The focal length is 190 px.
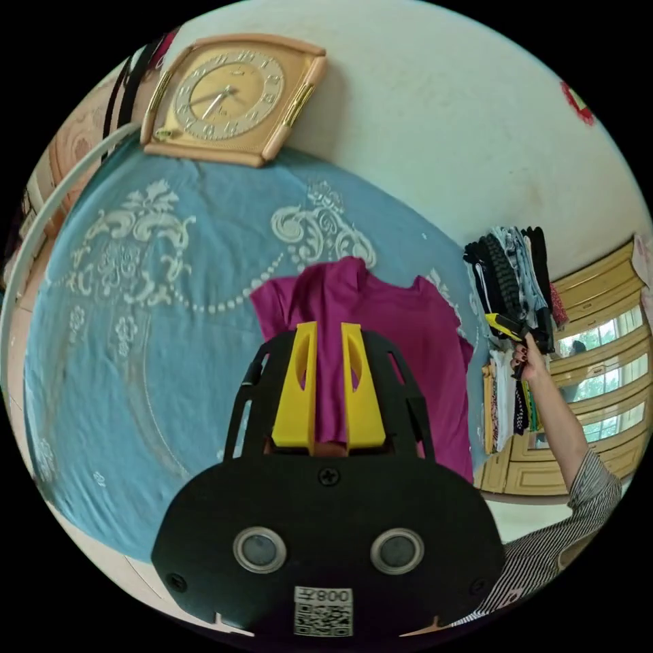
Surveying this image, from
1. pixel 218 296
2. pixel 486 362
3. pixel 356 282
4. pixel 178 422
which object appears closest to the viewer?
pixel 178 422

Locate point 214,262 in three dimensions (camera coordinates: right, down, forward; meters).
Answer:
(-0.200, -0.124, 0.288)

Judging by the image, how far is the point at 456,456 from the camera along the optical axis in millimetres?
425

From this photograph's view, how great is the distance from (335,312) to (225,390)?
23.4cm

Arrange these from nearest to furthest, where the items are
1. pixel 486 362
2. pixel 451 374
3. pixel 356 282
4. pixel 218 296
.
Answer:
pixel 218 296
pixel 356 282
pixel 451 374
pixel 486 362

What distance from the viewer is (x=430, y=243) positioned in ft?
2.168

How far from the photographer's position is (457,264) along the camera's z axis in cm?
74.9

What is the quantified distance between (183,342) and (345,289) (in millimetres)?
312

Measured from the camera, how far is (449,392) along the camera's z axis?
48.2cm

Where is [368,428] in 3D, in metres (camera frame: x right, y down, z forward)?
(0.015, 0.036, 0.066)

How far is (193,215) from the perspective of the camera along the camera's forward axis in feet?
0.927

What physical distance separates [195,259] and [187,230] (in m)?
0.074

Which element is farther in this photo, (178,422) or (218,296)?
(218,296)

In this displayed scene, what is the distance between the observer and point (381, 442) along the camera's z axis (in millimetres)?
61

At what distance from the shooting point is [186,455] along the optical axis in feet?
0.640

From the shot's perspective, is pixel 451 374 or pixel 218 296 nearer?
pixel 218 296

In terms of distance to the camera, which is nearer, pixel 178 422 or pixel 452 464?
pixel 178 422

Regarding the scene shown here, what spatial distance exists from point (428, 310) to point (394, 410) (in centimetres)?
52.1

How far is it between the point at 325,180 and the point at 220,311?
0.497m

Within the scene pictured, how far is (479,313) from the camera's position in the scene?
732 millimetres

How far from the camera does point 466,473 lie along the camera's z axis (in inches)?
16.51

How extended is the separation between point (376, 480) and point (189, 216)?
18.22 inches

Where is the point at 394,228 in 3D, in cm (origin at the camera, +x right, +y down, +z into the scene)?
(21.5, -34.1, 55.5)
